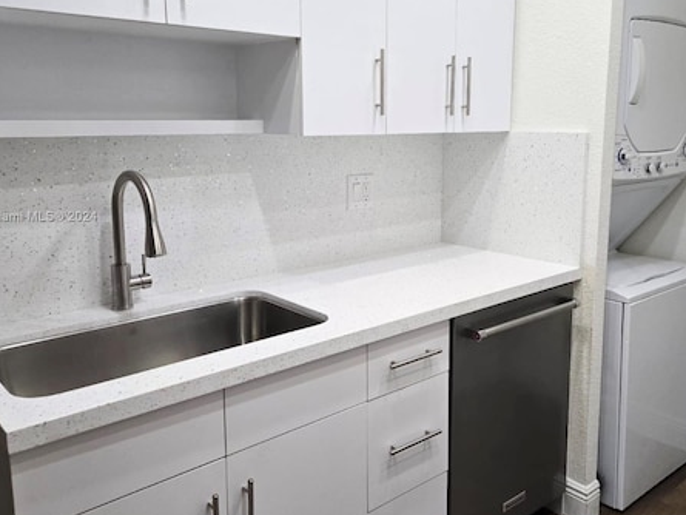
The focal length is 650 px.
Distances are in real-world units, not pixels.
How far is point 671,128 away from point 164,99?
178 centimetres

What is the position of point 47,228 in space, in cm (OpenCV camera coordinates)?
(-73, -7, 166)

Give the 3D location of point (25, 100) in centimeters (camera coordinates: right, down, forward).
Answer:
(-75, -37, 158)

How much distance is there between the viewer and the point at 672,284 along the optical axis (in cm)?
233

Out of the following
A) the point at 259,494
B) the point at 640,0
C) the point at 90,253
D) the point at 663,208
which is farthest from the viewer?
the point at 663,208

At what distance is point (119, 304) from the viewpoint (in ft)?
5.64

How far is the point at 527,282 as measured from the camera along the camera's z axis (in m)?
1.94

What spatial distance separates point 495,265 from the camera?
215 cm

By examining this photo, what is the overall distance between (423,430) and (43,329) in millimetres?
975

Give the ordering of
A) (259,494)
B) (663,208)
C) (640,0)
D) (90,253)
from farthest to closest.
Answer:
1. (663,208)
2. (640,0)
3. (90,253)
4. (259,494)

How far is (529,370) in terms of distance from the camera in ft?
6.59

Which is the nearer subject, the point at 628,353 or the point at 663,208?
the point at 628,353

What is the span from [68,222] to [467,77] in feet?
4.09

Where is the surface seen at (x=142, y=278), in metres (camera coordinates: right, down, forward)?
(-0.52, 0.05, 1.76)

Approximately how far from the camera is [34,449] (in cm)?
115

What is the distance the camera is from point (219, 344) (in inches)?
74.3

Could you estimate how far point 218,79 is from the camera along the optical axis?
1896mm

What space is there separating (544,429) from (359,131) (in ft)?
3.77

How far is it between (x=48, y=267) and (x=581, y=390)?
1.68m

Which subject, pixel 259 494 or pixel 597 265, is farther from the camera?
pixel 597 265

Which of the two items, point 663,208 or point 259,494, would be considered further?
point 663,208

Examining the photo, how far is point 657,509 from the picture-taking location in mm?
2325

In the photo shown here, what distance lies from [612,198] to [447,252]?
623 mm
